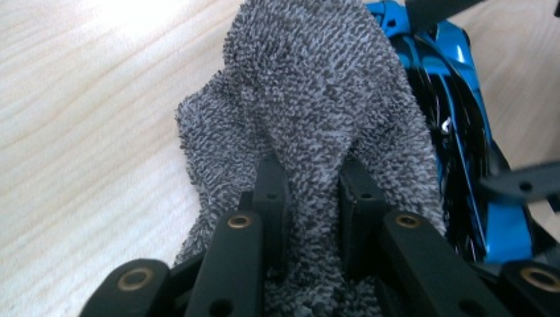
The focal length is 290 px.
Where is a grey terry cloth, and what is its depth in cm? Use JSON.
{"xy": [317, 111], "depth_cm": 7.8}
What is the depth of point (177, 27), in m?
0.15
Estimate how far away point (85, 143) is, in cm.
12.3
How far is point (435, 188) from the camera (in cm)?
8.2
